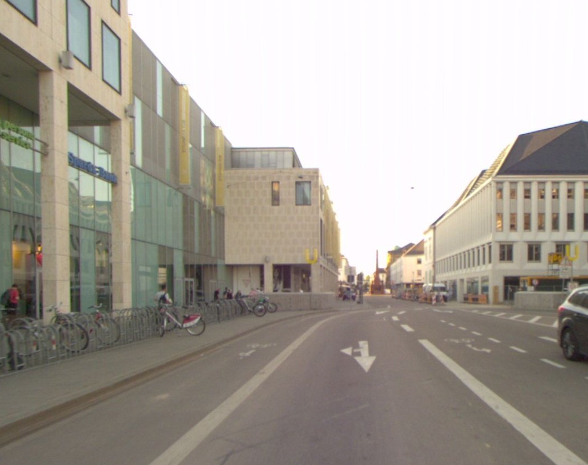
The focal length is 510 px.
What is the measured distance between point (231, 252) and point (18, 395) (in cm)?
4584

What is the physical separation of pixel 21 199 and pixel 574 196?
4887 centimetres

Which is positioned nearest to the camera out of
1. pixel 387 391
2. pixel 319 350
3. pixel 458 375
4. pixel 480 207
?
pixel 387 391

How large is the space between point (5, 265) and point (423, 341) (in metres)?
16.7

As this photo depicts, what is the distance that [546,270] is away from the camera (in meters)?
49.6

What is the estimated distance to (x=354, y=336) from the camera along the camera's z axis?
15501 mm

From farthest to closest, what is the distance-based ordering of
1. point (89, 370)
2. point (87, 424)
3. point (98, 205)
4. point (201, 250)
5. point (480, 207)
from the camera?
point (480, 207), point (201, 250), point (98, 205), point (89, 370), point (87, 424)

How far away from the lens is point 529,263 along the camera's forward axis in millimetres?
50080

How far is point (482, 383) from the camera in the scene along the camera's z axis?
7.75 meters

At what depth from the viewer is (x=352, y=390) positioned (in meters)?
7.84

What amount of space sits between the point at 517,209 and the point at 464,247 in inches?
599

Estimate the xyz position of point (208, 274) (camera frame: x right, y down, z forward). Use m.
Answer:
(-9.11, 4.85, 57.56)

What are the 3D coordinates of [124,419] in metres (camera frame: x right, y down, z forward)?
(-2.20, 2.49, 6.75)

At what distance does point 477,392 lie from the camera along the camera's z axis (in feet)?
23.6

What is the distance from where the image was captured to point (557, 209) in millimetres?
50372

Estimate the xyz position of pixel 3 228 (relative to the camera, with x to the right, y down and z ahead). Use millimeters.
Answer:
(-11129, -3, 21479)

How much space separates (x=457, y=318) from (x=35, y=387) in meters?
18.3

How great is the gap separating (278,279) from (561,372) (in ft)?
160

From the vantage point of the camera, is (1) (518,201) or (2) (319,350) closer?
(2) (319,350)

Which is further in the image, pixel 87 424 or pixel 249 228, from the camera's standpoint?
pixel 249 228

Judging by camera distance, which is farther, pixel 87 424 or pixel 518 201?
pixel 518 201

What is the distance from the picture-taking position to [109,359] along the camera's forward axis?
12.2 meters

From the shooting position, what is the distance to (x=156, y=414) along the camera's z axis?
687 centimetres
